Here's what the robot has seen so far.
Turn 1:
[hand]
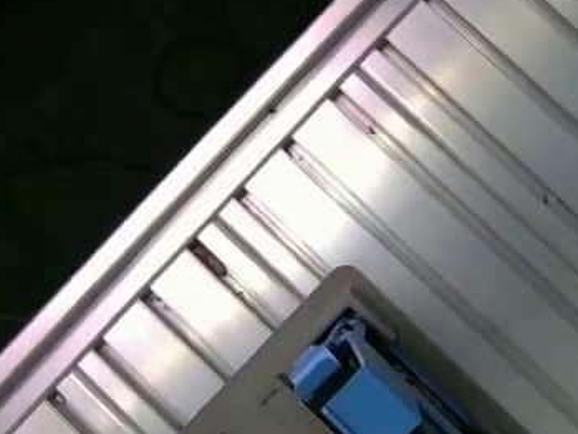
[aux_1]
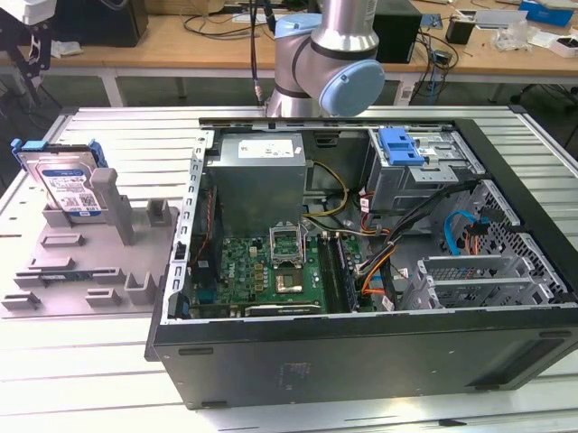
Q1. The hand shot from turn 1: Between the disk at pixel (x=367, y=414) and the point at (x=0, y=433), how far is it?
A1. 10.7 in

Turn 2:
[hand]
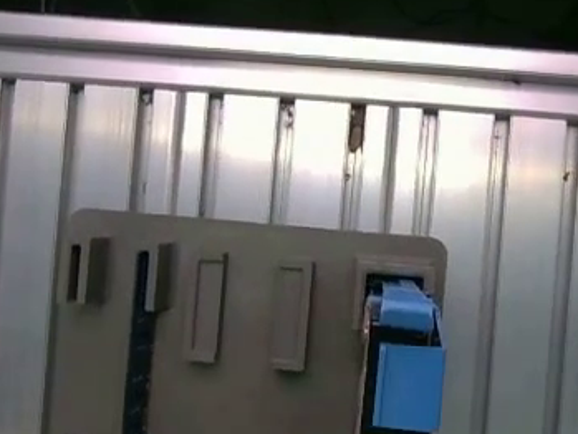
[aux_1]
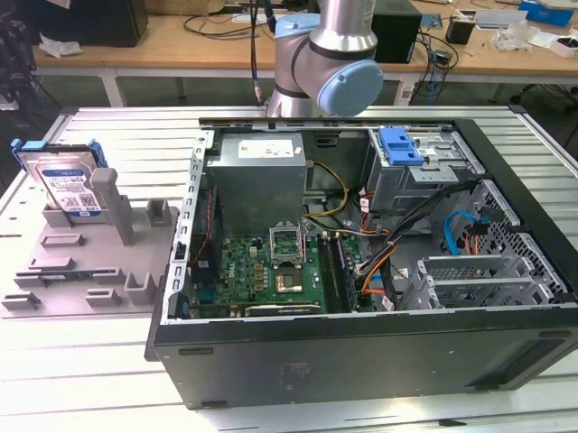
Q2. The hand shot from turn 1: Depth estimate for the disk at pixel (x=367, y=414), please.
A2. 8.3 in

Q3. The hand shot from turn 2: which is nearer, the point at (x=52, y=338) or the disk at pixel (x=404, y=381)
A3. The disk at pixel (x=404, y=381)

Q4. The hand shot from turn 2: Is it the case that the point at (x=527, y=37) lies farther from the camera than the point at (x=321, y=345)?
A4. Yes

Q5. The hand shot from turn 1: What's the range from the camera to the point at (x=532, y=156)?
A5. 14.3 in

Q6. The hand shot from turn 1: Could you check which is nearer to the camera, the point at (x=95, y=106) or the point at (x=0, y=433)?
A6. The point at (x=0, y=433)

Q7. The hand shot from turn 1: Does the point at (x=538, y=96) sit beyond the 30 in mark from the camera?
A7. No

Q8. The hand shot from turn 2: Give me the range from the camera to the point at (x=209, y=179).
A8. 14.8 in

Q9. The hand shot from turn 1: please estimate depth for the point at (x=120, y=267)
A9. 15.6 in

